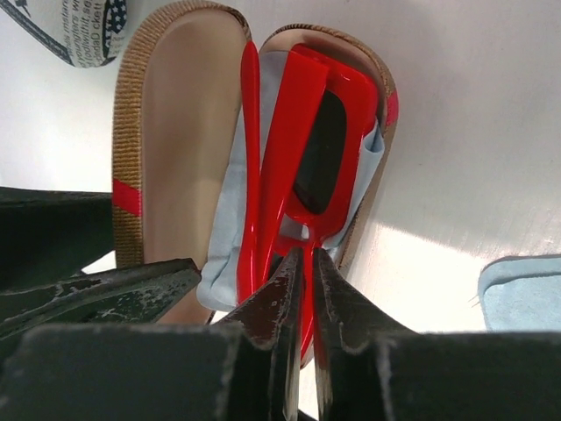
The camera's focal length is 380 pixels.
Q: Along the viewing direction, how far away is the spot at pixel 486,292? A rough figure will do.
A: That's 139 millimeters.
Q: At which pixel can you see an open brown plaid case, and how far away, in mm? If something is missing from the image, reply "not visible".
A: 160,114, 112 millimeters
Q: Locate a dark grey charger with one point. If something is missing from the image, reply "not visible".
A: not visible
